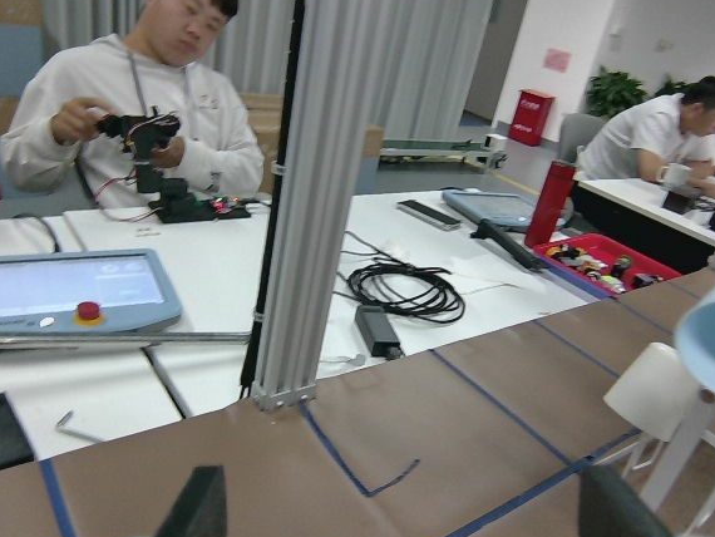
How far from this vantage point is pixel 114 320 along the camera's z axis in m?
0.718

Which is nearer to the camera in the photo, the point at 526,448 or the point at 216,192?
the point at 526,448

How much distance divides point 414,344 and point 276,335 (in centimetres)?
31.7

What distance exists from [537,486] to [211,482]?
1.656ft

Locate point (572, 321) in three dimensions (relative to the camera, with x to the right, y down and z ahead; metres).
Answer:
(0.306, 0.076, 0.825)

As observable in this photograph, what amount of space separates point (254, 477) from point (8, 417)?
0.227 metres

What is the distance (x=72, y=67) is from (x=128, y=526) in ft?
2.852

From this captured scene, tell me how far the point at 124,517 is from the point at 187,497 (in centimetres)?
37.7

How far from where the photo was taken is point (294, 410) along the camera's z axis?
1.870 ft

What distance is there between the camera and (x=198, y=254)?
0.897m

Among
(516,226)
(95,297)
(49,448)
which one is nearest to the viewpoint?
(49,448)

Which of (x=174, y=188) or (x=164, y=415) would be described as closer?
(x=164, y=415)

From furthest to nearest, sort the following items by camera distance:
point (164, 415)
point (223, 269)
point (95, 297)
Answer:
point (223, 269) → point (95, 297) → point (164, 415)

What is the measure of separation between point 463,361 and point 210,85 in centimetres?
77.6

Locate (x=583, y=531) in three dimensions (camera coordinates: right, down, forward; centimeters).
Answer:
(5.6, 6.5, 14.3)

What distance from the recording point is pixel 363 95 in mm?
467

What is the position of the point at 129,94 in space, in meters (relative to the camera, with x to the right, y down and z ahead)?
(-0.412, -0.315, 1.057)

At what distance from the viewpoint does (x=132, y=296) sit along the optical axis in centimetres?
76.8

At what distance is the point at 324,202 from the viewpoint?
0.511 m

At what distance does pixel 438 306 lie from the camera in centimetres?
90.8

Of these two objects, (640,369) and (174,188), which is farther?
(174,188)

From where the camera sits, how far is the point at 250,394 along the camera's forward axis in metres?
0.577

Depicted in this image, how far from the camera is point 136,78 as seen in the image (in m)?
1.060
